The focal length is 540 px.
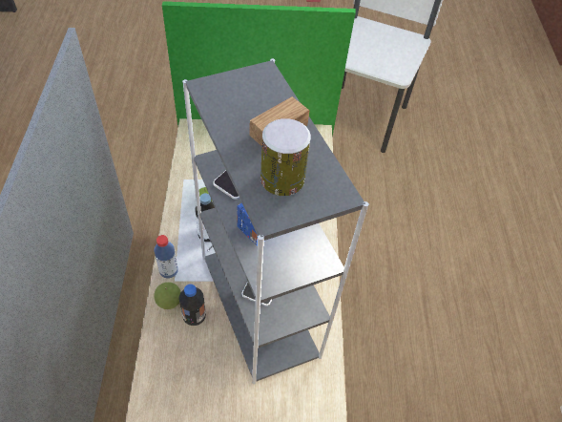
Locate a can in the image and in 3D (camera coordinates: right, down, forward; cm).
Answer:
(284, 157), at (0.5, -8.1, 82.3)

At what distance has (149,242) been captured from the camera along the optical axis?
2.510 meters

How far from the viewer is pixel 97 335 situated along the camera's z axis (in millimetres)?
2025

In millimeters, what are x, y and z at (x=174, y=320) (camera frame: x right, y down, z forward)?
(-290, 296, 1458)

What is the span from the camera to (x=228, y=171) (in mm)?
933

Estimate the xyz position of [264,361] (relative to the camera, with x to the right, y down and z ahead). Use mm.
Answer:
(-42, 386, 1391)

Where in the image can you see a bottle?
(192, 305)

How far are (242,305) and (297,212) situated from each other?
1.435ft

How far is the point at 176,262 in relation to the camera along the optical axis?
1.509m

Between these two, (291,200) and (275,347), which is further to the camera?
(275,347)

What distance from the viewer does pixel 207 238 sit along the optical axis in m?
1.600

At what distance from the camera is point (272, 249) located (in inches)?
43.00

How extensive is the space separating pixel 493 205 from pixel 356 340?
3.426 feet

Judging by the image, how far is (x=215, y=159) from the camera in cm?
122.9

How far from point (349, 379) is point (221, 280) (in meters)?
0.918

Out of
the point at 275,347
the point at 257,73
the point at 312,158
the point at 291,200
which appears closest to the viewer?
the point at 291,200

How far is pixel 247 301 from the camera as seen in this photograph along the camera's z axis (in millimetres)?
1256

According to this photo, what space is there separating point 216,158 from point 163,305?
453 mm
